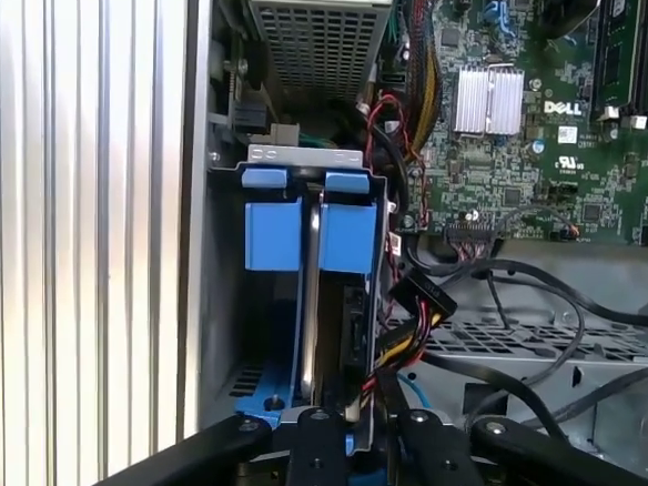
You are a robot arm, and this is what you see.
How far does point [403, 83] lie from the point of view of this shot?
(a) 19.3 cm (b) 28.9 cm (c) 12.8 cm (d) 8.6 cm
(b)

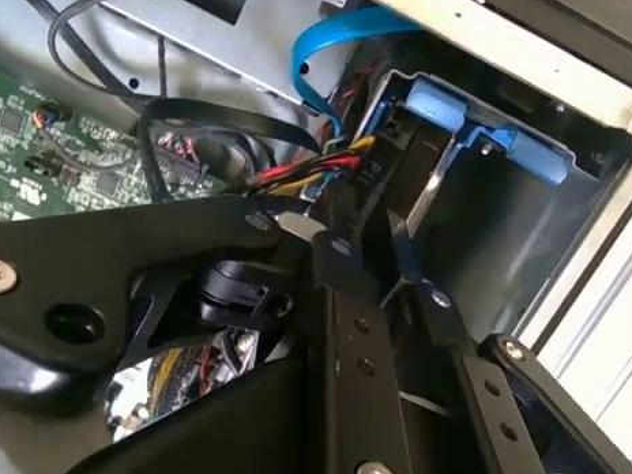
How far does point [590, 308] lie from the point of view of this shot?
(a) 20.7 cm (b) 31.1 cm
(b)

